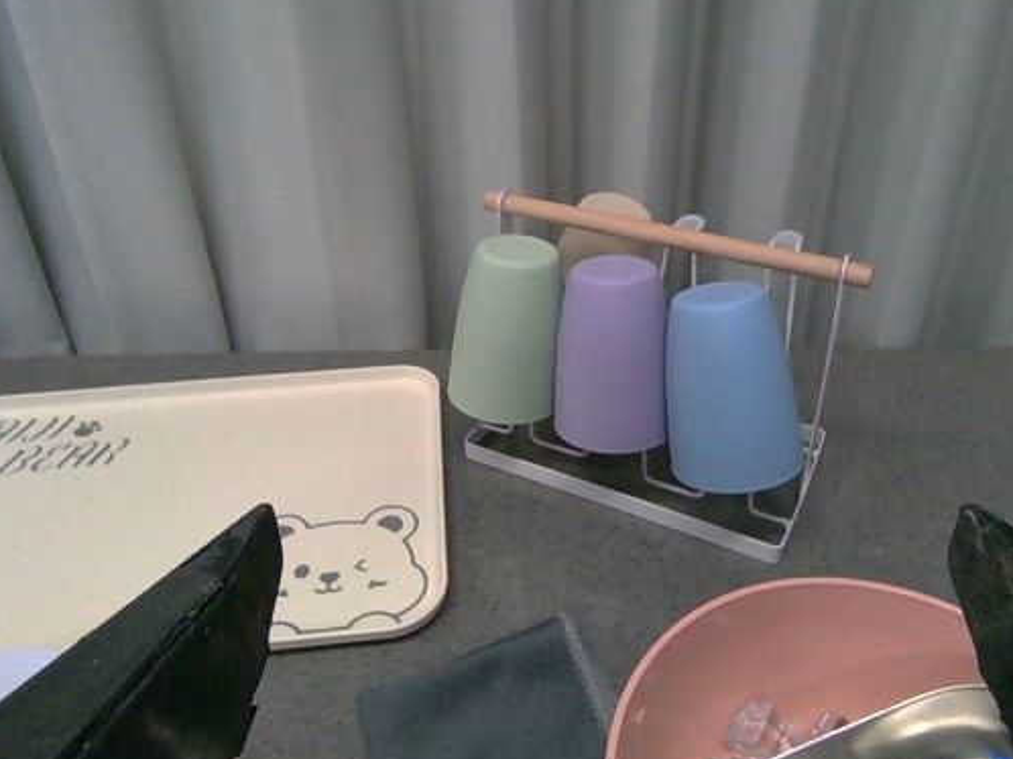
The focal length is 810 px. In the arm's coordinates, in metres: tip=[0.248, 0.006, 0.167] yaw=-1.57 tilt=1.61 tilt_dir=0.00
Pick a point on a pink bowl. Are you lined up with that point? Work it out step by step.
Pink bowl: pixel (818, 688)
Going straight down, the gripper lands: below the picture
Offset right in the picture ~ 0.111 m
Offset up in the picture ~ 0.167 m
Picture right, in the arm's axes = (cos(yaw), sin(yaw)) = (cos(-1.57), sin(-1.57)) = (0.001, -1.000)
Picture up, in the arm's axes = (-sin(yaw), cos(yaw)) = (1.000, 0.001)
Move = offset right * picture right + offset up * picture up = 0.111 * (0.001, -1.000) + 0.167 * (1.000, 0.001) = (0.167, -0.111) m
New position = tip + move = (0.248, 0.006) + (0.167, -0.111) = (0.415, -0.105) m
Length of the move = sqrt(0.167**2 + (-0.111)**2) = 0.201 m
Lined up (within 0.02 m)? 0.201 >= 0.02, so no
